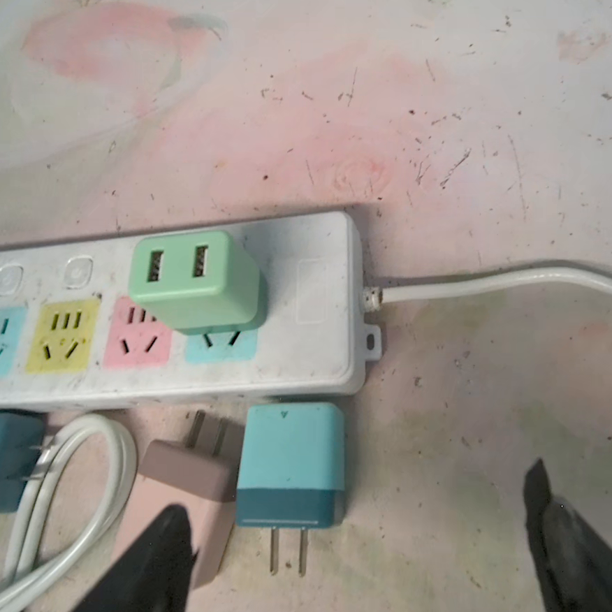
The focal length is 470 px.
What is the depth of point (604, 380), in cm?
20.8
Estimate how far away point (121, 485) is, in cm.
22.1
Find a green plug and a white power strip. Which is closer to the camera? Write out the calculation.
Green plug: pixel (198, 286), depth ≈ 17.6 cm
White power strip: pixel (21, 330), depth ≈ 23.8 cm
Depths: 17.6 < 23.8
Closer to the camera: green plug
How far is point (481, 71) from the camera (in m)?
0.289
